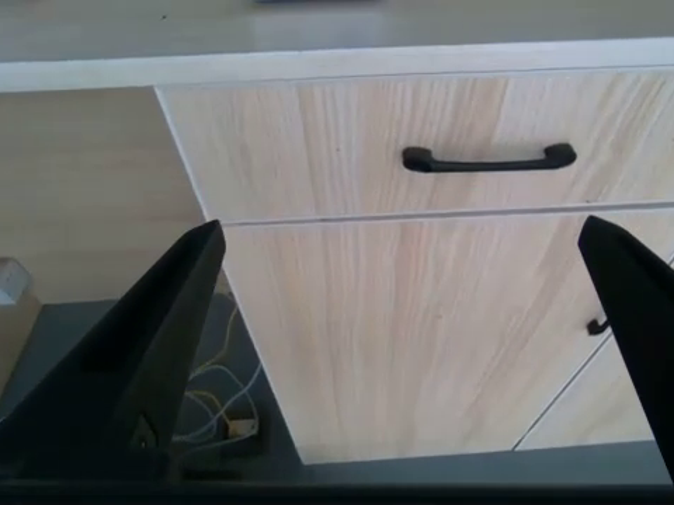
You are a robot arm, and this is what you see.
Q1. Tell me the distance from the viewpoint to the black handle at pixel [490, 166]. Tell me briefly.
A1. Estimated at 34.4 cm.

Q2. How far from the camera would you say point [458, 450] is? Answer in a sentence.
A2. I'd say 98.2 cm.

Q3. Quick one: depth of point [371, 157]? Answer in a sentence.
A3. Its depth is about 35.3 cm.

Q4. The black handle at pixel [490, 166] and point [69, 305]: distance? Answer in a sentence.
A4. It comes to 127.2 cm.

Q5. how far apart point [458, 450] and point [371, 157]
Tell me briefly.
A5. About 83.6 cm apart.

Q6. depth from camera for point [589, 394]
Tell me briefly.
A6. 76.2 cm.

